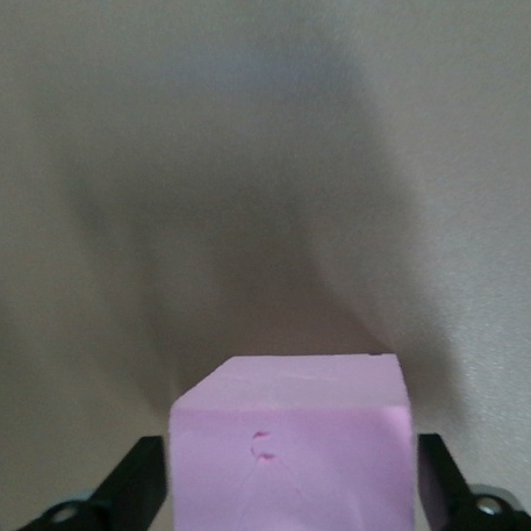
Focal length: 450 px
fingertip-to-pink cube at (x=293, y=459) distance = 54 millimetres
